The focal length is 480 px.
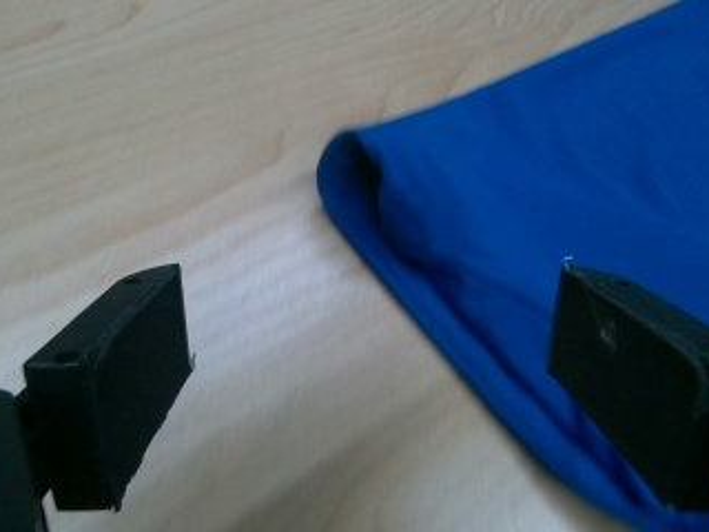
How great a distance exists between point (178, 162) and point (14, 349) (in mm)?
79

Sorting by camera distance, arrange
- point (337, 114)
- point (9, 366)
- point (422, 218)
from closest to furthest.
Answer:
1. point (9, 366)
2. point (422, 218)
3. point (337, 114)

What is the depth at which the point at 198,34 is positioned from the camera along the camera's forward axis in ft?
0.675

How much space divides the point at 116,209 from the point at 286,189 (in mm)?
57

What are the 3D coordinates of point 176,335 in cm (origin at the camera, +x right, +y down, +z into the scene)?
(-3.2, 1.3, 8.5)

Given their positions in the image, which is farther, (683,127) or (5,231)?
(683,127)

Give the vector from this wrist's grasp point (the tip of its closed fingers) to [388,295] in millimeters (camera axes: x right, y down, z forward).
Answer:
(9, 2, 43)

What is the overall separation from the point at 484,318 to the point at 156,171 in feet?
0.398

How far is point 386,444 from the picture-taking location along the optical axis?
132 millimetres

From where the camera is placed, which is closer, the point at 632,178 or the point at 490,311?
the point at 490,311

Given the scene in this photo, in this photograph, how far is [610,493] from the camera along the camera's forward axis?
0.135m

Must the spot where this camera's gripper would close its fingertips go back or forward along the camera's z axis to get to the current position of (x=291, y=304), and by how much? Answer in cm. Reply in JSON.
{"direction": "forward", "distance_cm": 3.4}

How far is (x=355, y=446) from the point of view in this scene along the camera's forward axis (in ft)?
0.427

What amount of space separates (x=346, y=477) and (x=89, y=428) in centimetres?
8.0

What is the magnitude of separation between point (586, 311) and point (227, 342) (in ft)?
0.307

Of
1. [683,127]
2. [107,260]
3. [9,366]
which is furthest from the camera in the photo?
[683,127]

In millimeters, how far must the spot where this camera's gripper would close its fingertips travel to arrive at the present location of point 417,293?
47

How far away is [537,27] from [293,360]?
9.07 inches

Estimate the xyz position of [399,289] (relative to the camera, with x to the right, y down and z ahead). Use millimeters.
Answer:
(14, 7, 157)

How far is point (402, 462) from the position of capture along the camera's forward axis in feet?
0.429

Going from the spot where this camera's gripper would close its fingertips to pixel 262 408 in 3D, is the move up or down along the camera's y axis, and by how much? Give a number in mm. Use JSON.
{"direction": "down", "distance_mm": 31}

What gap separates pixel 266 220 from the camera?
0.531 ft

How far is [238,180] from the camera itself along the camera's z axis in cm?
16.8

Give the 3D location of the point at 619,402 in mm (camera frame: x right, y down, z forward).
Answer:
(42, 22, 79)

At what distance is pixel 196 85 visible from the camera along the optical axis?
18.9 centimetres

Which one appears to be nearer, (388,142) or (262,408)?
(262,408)

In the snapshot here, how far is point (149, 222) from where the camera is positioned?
15.2 cm
